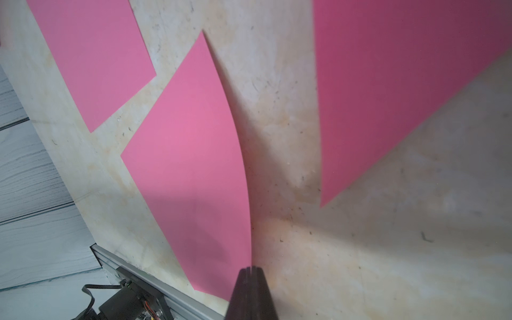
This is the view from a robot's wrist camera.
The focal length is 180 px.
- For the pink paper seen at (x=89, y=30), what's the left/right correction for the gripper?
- 0.145 metres to the left
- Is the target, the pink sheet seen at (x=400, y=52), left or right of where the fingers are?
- Right
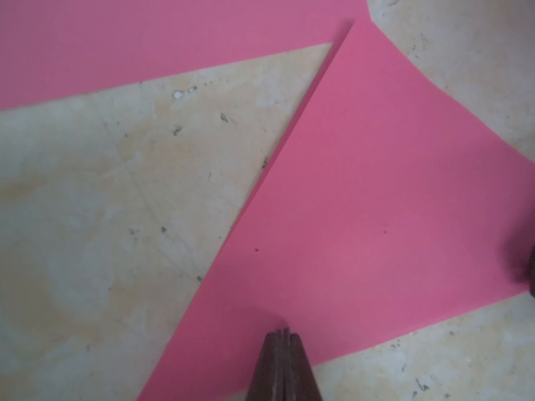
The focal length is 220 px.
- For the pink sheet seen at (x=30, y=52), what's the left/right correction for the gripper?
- 0.092 metres to the left
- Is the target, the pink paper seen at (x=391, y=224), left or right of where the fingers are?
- Right
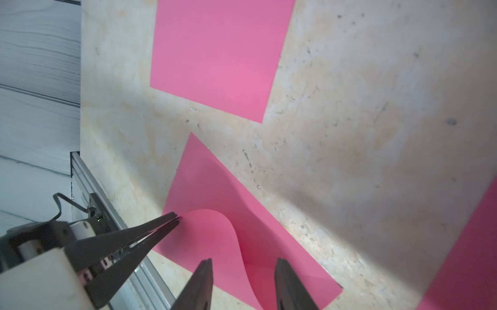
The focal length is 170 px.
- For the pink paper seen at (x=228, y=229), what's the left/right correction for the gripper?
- 0.016 metres to the left
